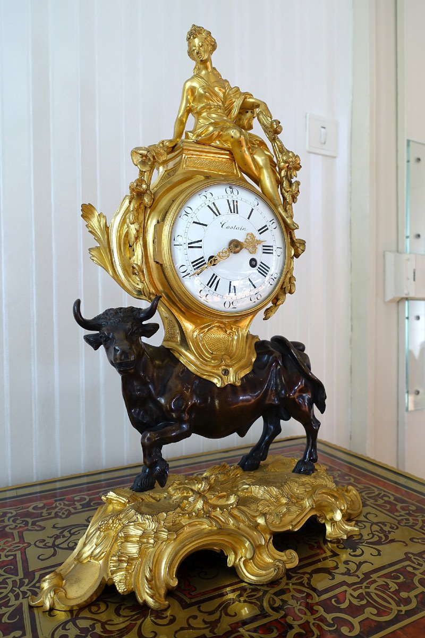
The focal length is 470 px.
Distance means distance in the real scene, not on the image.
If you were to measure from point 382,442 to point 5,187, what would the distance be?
136 centimetres

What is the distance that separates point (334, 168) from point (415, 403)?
85cm

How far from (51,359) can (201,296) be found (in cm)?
54

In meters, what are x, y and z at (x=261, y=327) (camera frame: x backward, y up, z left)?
(-1.38, -0.02, -0.14)

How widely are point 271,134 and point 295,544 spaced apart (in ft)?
2.36

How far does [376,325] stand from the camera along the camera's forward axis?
1546 mm

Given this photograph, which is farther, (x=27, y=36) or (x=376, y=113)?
(x=376, y=113)

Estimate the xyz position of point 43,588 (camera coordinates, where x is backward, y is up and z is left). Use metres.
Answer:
(-0.62, -0.35, 0.22)

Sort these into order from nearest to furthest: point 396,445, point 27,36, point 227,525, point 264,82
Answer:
point 227,525 < point 27,36 < point 264,82 < point 396,445

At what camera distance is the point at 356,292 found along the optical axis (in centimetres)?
153

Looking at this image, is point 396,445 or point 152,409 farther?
point 396,445

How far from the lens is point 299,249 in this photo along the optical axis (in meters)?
0.88

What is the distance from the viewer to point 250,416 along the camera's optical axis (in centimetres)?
82

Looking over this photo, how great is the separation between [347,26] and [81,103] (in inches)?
36.9

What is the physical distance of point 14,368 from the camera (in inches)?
43.5

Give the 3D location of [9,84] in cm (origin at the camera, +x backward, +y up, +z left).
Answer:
(-108, 53, 46)

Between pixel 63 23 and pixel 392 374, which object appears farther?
pixel 392 374

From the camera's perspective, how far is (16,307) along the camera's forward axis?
1103 millimetres

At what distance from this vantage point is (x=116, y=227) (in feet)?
2.54

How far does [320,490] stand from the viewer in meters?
0.80

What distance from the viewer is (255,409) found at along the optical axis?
0.82 metres

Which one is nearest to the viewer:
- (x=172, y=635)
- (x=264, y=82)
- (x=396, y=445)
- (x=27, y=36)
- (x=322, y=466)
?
(x=172, y=635)

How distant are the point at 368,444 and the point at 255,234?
101 centimetres
